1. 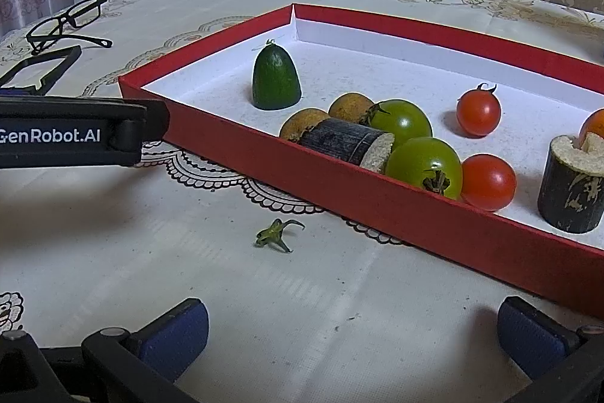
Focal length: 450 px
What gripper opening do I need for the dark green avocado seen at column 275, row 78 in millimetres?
29
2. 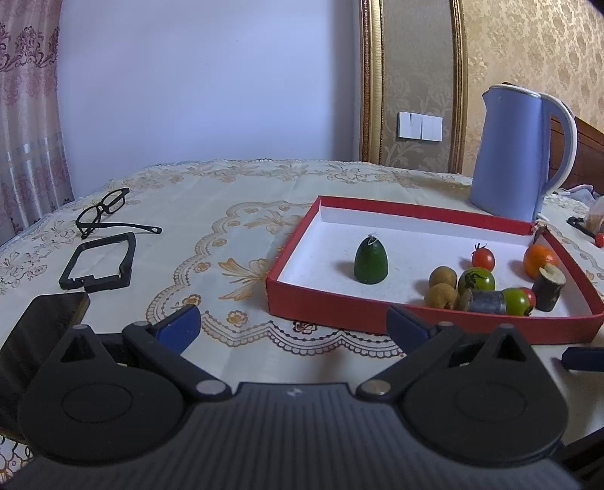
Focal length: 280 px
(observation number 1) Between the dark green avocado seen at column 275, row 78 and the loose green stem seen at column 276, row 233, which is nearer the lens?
loose green stem
